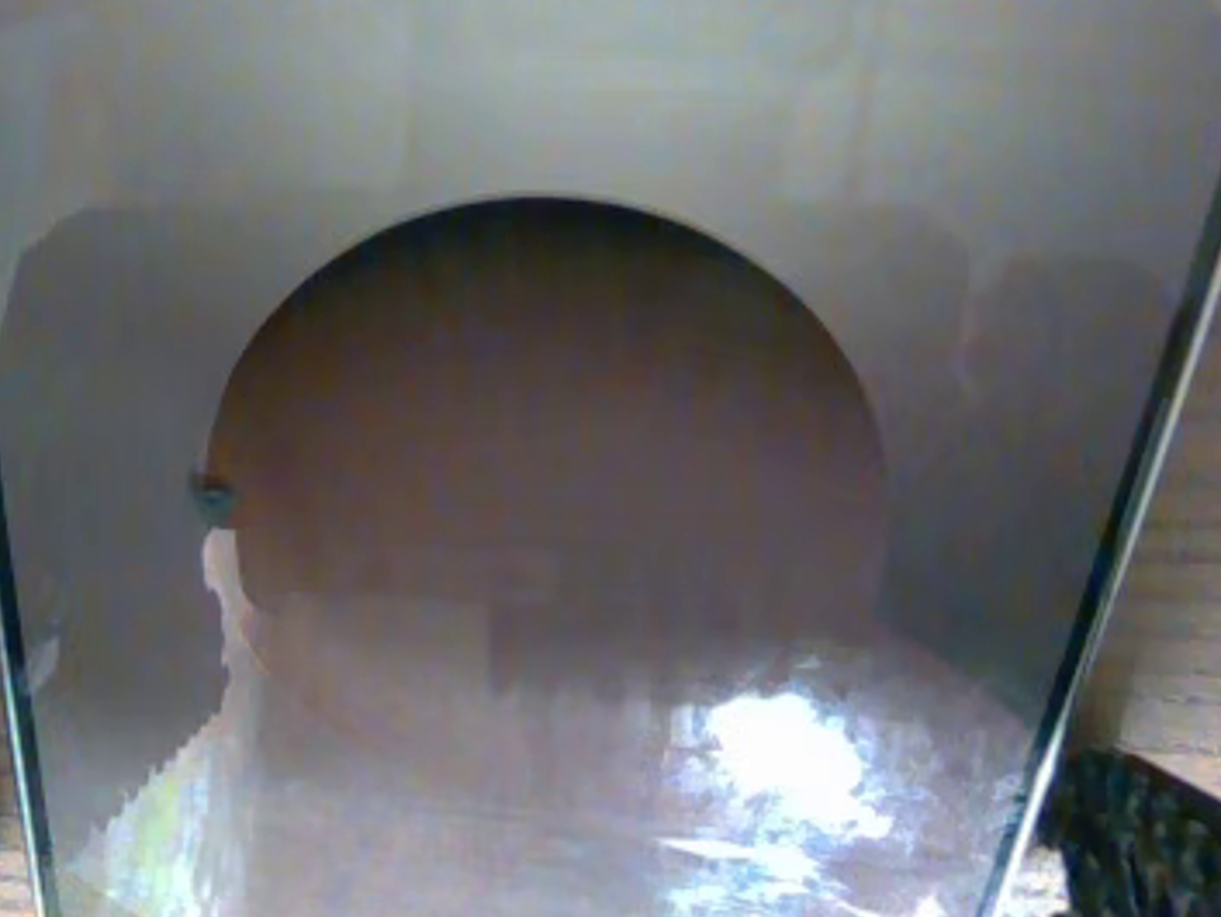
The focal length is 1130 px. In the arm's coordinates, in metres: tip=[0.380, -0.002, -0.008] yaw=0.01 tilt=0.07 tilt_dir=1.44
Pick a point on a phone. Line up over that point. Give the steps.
Phone: at (589, 157)
Going straight down, the gripper lands at: (523, 811)
Gap right in the picture: about 0.004 m
Gap up in the picture: about 0.055 m
Picture right, in the arm's axes = (cos(yaw), sin(yaw)) = (cos(0.01), sin(0.01)) = (1.000, 0.010)
Picture up, in the arm's axes = (-sin(yaw), cos(yaw)) = (-0.010, 1.000)
Move = gap right * picture right + gap up * picture up = 0.004 * (1.000, 0.010) + 0.055 * (-0.010, 1.000) = (0.003, 0.055) m
New position = tip + move = (0.380, -0.002) + (0.003, 0.055) = (0.383, 0.053) m
Distance to move = sqrt(0.003^2 + 0.055^2) = 0.055 m
Lined up before moving (within 0.02 m)? 0.055 >= 0.02, so no
